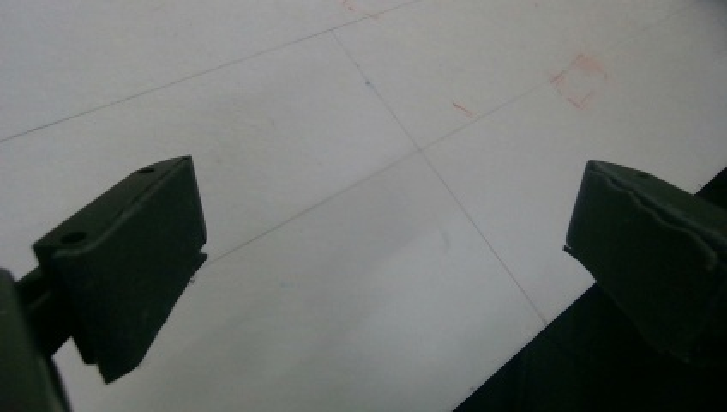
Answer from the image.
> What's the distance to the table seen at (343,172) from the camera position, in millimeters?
It's about 189 millimeters away.
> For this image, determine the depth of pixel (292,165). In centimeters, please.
Estimated at 18.4 centimeters.
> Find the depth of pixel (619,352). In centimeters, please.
I'd estimate 18.2 centimeters.
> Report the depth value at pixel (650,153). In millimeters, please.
I'd say 237 millimeters.
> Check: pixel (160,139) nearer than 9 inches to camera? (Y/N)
Y
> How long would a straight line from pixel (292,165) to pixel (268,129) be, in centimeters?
About 2.3 centimeters apart.
